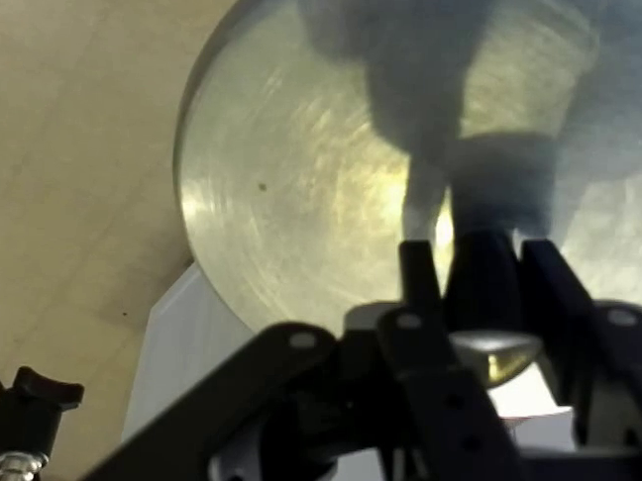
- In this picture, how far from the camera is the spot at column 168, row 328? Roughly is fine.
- Estimated at 154 cm.
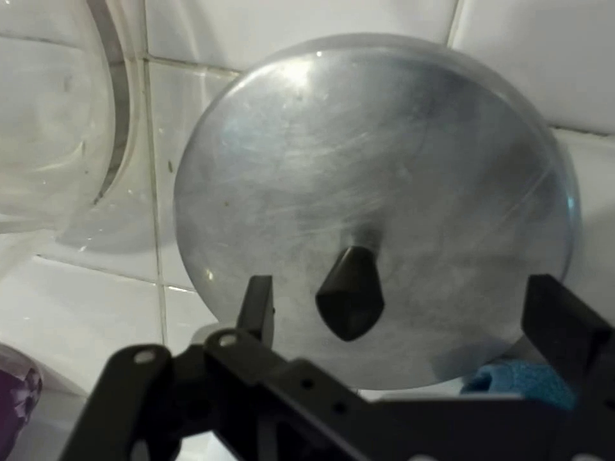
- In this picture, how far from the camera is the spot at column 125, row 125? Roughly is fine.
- Estimated at 17 cm.
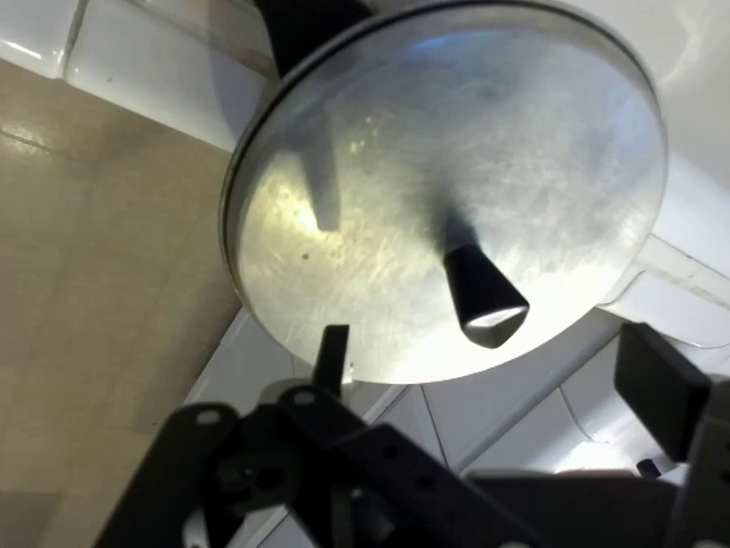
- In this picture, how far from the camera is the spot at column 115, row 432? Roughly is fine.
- Estimated at 173 cm.
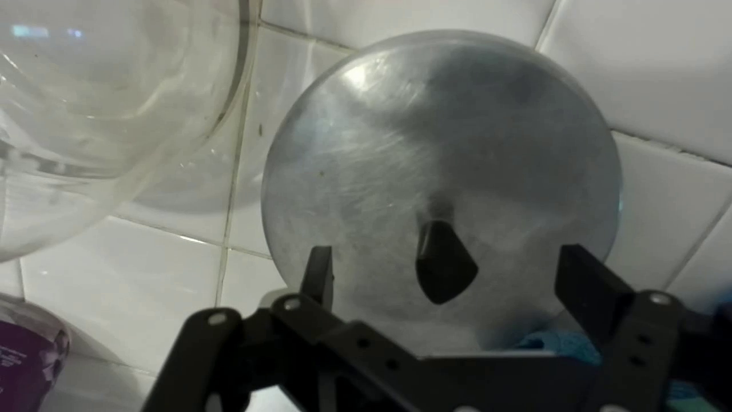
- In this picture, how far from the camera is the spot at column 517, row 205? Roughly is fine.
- Estimated at 17 cm.
